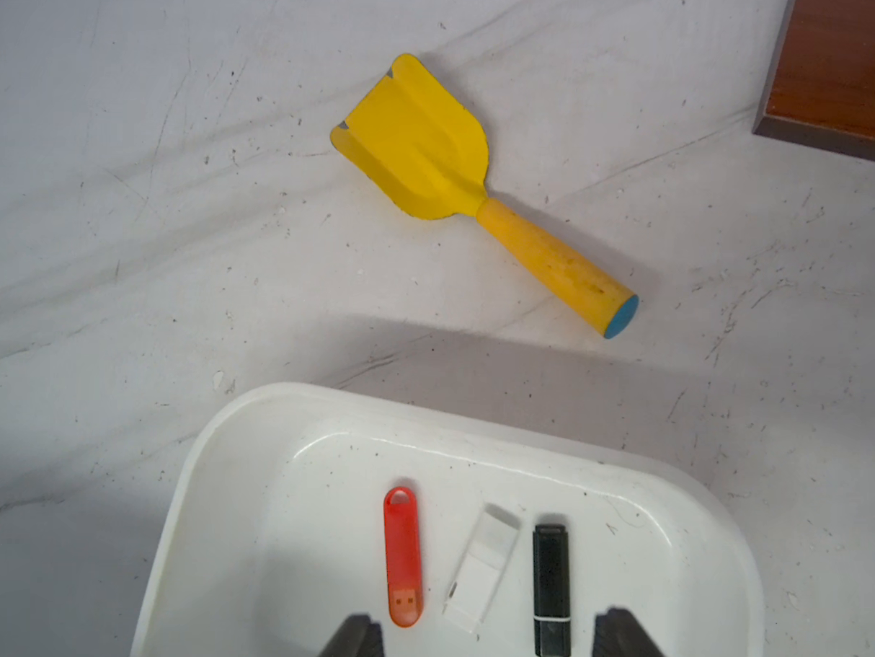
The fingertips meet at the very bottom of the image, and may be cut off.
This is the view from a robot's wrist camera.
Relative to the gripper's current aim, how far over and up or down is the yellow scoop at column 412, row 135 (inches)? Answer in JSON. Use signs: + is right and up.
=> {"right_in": -1.8, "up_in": 2.8}
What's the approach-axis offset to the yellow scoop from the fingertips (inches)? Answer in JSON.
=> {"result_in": 10.2}
